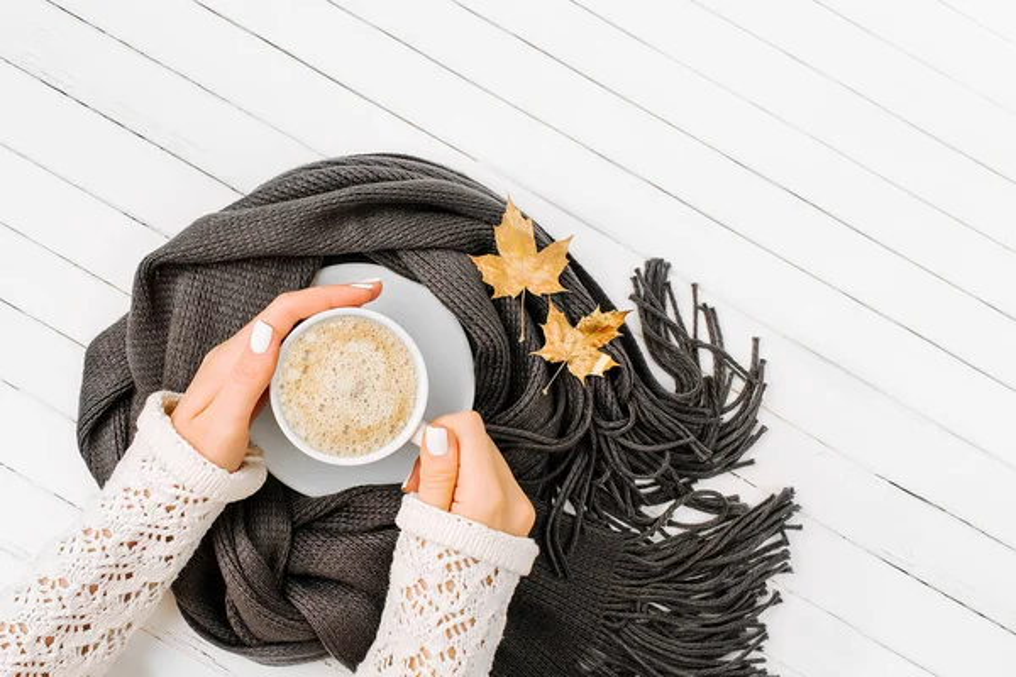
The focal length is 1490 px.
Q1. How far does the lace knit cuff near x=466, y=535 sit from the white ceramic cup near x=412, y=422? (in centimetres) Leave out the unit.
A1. 8.2

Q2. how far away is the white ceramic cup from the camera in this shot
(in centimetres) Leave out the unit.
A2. 94.3

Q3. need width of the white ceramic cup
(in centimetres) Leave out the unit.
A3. 9.9

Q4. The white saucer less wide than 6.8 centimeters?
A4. No

